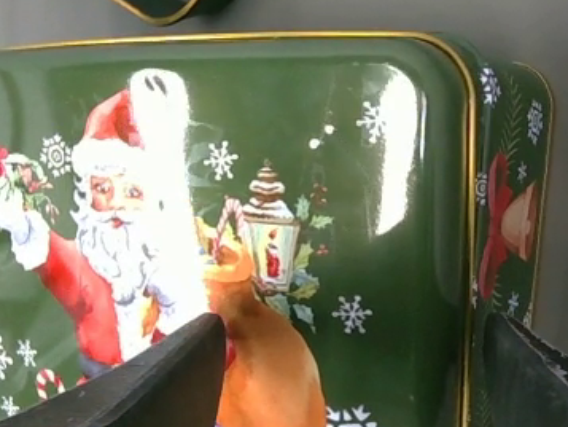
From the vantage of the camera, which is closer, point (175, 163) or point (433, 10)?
point (175, 163)

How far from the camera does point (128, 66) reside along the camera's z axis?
0.519 feet

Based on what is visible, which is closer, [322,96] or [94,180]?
[322,96]

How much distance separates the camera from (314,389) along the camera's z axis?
141 mm

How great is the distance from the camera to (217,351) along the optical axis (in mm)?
140

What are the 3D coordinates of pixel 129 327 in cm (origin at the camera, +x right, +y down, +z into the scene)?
(-4.1, 3.1, 17.2)

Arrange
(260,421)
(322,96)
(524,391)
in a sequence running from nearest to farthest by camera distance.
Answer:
(524,391)
(322,96)
(260,421)

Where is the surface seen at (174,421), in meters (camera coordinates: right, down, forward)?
(-0.019, 0.036, 0.110)

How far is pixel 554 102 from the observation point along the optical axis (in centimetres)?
16.5

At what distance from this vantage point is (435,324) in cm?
12.5

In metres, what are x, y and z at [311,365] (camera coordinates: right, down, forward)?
(0.006, 0.034, 0.140)

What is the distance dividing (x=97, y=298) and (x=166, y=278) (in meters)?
0.027

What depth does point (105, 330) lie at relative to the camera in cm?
17.7

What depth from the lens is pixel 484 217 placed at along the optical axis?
13.0 centimetres

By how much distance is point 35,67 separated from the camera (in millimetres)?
177

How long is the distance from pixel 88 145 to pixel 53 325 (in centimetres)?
5.6

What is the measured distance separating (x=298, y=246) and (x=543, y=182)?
0.237ft

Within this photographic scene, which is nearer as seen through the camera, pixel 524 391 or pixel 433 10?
pixel 524 391

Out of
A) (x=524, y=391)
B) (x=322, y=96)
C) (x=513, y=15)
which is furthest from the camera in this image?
(x=513, y=15)

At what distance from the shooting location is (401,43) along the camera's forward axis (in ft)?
0.405

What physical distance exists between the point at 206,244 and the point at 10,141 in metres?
0.072

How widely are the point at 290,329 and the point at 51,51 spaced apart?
99mm
